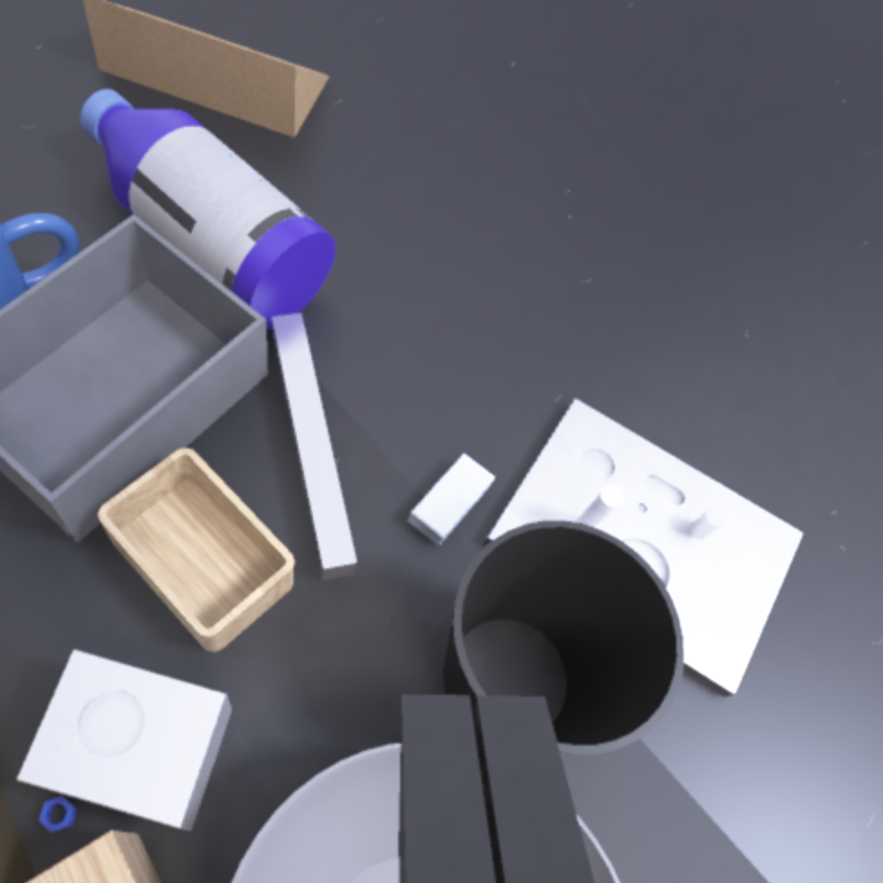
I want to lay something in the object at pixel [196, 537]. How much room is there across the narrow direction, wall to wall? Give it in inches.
1.9
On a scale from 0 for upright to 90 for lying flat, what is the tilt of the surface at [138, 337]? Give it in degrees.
90
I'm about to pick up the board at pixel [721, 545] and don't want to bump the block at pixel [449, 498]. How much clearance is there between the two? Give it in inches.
0.5
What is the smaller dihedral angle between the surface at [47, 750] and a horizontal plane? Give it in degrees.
0
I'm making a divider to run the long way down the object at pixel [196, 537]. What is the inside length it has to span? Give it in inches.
3.0
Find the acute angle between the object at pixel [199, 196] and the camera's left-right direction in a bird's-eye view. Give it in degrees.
42
